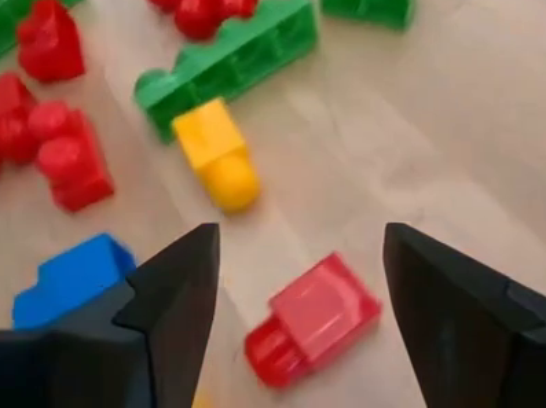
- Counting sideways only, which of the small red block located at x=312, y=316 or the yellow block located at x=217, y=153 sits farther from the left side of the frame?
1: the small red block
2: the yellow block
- 1
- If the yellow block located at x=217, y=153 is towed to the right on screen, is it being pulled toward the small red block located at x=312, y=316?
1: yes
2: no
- 1
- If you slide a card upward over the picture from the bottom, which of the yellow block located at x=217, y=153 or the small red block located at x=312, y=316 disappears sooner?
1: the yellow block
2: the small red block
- 2
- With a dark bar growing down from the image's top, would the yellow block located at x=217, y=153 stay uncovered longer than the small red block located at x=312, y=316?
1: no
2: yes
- 1
